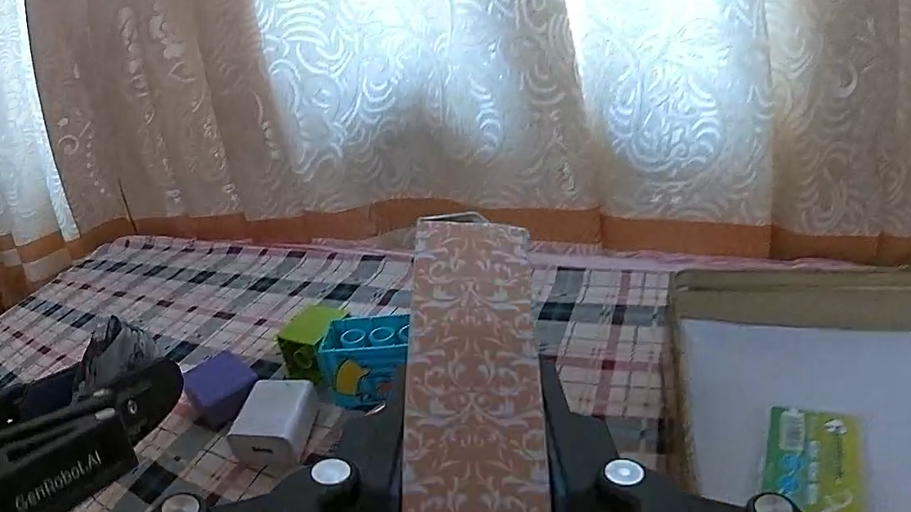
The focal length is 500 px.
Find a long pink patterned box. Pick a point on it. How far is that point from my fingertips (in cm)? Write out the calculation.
Where the fingertips would meet: pixel (475, 385), depth ≈ 12.9 cm
Long pink patterned box: pixel (471, 387), depth ≈ 8.9 cm
Forward = object depth - fingertip depth = 8.9 - 12.9 = -4.0 cm
Right of the fingertips ≈ -0.1 cm
Down from the fingertips ≈ -1.1 cm
Straight-line distance = sqrt(forward^2 + right^2 + down^2) = sqrt((-4.0)^2 + (-0.1)^2 + (-1.1)^2) = 4.1 cm
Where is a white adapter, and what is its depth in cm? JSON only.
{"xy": [274, 420], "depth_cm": 22.7}
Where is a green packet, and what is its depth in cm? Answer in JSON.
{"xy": [814, 469], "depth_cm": 14.5}
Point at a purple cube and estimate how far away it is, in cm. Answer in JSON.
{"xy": [221, 387], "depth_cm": 25.3}
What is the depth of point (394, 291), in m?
0.384
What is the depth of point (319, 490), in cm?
7.1
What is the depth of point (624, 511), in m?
0.069
